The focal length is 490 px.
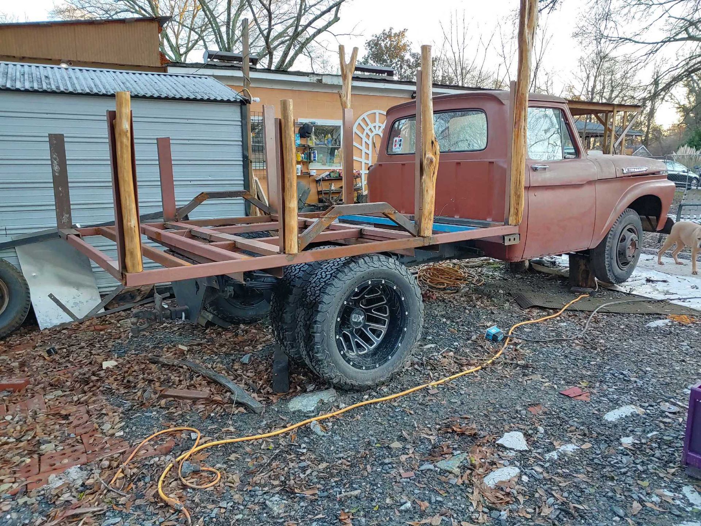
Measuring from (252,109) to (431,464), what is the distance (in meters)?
9.25

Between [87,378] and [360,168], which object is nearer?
[87,378]

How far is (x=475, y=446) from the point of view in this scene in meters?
2.79

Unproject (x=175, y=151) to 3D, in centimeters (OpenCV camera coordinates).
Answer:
(-235, -149, 663)

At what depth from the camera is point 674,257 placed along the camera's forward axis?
7.37 metres

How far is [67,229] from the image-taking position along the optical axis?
414cm

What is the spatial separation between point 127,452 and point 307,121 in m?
9.35

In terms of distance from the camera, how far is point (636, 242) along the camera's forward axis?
5.80 meters

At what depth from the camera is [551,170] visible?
4566 mm

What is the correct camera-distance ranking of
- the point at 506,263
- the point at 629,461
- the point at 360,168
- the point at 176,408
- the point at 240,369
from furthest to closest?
the point at 360,168 → the point at 506,263 → the point at 240,369 → the point at 176,408 → the point at 629,461

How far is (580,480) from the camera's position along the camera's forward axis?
2500mm

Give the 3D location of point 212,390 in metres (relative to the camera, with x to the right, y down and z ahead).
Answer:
(-0.96, 0.89, 3.45)

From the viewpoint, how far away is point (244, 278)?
3.30m

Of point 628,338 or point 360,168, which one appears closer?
point 628,338

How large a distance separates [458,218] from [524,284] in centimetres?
222

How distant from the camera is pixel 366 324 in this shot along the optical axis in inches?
140

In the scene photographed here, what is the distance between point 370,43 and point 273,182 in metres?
25.8

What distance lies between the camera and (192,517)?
2.27 metres

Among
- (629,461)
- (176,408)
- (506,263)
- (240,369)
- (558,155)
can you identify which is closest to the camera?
(629,461)

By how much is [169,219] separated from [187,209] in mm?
185

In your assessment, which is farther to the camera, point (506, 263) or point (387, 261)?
point (506, 263)

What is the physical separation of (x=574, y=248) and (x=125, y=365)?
4336 mm

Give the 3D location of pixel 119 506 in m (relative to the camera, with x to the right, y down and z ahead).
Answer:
(-1.09, 1.15, 2.33)
